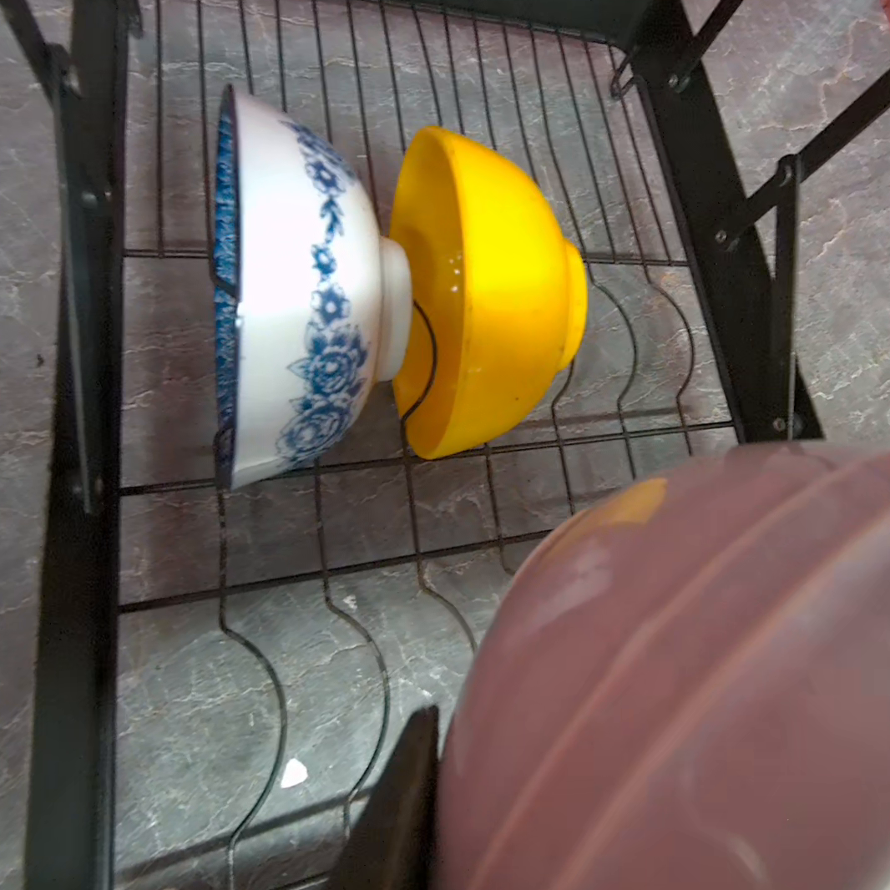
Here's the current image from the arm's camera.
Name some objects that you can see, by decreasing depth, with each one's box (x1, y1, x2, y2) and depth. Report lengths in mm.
1. yellow bowl: [389, 127, 587, 459]; 168 mm
2. white blue floral bowl: [212, 84, 412, 488]; 148 mm

